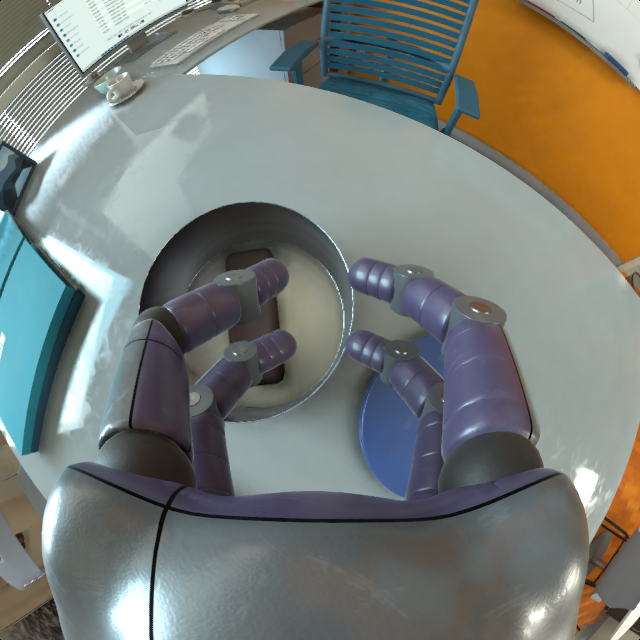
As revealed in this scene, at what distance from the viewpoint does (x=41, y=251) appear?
30.8 centimetres

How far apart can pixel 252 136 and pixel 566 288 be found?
552mm

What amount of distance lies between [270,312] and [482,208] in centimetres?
33.1

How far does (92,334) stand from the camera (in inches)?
11.65

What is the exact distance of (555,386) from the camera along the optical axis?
280 millimetres

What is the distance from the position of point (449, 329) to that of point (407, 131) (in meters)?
0.416

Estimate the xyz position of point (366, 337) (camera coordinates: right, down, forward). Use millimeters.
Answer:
(26, 10, 152)

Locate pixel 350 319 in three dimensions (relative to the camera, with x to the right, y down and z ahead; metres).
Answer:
(0.025, 0.000, 0.223)

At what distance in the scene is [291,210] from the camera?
23.1cm

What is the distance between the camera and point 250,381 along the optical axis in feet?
0.445

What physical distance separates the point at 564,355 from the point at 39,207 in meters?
1.060

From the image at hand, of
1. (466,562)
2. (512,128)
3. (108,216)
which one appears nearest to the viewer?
(466,562)

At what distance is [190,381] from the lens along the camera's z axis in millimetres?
261

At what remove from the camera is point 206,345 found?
290 millimetres

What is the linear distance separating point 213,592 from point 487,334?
0.082 metres

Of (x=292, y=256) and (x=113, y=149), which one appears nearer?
(x=292, y=256)

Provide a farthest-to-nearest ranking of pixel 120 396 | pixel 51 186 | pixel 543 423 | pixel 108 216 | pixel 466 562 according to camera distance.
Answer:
pixel 51 186
pixel 108 216
pixel 543 423
pixel 120 396
pixel 466 562

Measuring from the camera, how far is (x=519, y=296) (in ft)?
0.993

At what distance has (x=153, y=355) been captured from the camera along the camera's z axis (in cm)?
6.3

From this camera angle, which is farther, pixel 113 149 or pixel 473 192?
pixel 113 149

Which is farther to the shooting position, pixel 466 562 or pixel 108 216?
pixel 108 216

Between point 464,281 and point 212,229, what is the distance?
301mm

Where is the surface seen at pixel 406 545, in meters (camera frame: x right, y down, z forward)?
(0.010, 0.025, 0.022)
